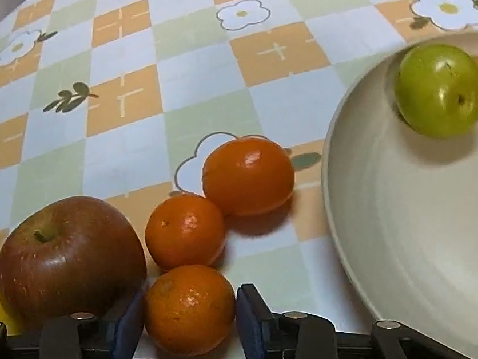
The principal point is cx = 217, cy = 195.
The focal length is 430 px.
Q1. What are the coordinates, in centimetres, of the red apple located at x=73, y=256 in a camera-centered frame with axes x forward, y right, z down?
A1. [13.9, -3.9, 1.9]

